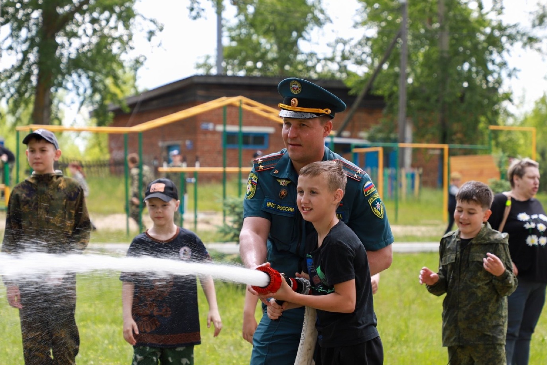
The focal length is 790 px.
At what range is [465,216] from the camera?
196 inches

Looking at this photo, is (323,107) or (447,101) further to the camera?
(447,101)

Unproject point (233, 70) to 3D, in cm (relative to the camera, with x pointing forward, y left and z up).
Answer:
(5636, 286, 797)

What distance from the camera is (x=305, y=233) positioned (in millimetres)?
3748

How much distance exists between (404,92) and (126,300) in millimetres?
24180

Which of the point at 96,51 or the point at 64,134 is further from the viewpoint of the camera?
the point at 64,134

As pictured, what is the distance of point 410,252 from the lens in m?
14.5

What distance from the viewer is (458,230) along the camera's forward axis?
5.18 meters

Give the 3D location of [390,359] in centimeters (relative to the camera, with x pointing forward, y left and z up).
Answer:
(749, -112, -170)

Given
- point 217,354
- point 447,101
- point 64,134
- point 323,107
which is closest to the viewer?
point 323,107

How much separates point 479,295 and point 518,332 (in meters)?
2.08

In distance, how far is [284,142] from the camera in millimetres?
3768

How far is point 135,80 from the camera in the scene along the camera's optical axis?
32.7 metres

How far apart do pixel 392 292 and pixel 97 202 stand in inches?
357

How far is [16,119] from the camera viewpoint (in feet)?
101

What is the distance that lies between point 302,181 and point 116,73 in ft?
91.5

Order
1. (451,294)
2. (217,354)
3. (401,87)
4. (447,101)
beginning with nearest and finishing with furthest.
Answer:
(451,294) < (217,354) < (401,87) < (447,101)

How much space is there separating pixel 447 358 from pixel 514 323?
1.34 metres

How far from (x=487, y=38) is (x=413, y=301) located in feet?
94.3

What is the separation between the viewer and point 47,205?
527 cm

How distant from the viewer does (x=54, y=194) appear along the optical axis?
530 centimetres

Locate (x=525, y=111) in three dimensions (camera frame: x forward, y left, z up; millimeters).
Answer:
(72812, -23231, 6525)

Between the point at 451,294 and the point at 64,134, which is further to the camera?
the point at 64,134
